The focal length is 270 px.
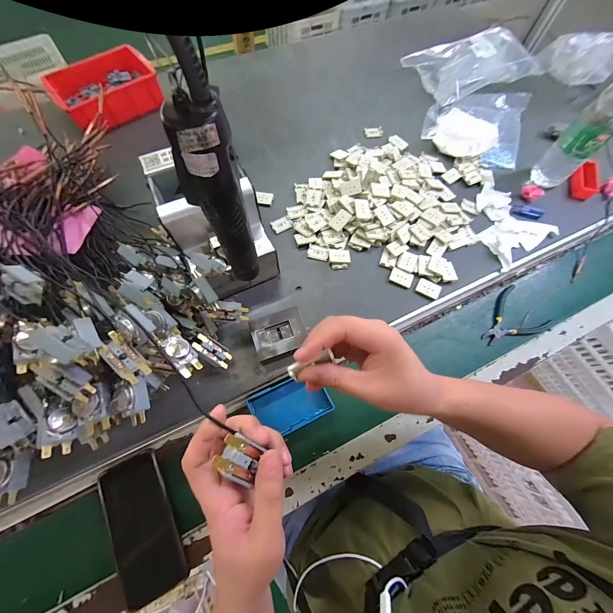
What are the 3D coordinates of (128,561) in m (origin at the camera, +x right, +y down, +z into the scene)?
(-0.222, 0.319, 0.332)

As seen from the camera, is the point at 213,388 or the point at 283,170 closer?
the point at 213,388

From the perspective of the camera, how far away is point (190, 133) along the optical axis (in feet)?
0.521

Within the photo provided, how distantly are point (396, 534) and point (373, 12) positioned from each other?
7.709 ft

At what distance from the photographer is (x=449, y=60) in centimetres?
59.6

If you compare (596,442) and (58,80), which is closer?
(596,442)

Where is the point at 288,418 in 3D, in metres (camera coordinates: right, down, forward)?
(-0.027, 0.168, 0.399)

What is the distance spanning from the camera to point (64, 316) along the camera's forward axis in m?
0.298

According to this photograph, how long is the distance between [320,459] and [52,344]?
346 mm

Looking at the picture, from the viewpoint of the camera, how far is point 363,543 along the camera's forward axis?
13.03 inches

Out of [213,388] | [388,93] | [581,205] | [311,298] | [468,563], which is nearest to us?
[468,563]

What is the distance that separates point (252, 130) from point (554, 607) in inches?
29.96

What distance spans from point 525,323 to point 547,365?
47.5 centimetres

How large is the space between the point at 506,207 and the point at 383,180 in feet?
0.781

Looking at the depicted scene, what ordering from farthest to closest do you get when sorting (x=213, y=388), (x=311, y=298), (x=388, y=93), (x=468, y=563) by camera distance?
(x=388, y=93) → (x=311, y=298) → (x=213, y=388) → (x=468, y=563)

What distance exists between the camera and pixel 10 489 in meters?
0.255

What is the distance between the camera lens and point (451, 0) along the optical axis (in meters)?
1.596

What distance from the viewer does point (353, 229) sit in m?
0.480

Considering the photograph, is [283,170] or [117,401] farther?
[283,170]

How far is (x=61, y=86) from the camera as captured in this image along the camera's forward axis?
56.1 cm

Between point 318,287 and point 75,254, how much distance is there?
13.87 inches

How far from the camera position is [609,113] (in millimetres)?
422

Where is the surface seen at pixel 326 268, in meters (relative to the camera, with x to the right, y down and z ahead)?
(0.035, -0.067, 0.466)
